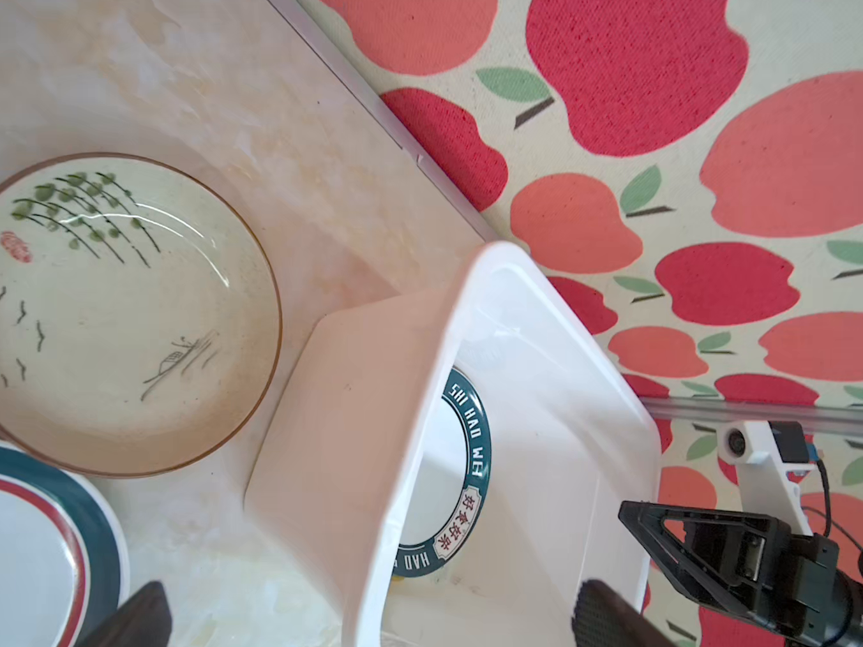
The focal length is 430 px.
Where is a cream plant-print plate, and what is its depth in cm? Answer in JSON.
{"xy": [108, 312], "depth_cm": 26.4}
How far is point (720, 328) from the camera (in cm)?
61.7
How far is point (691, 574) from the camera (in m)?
0.28
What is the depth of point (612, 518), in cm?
40.7
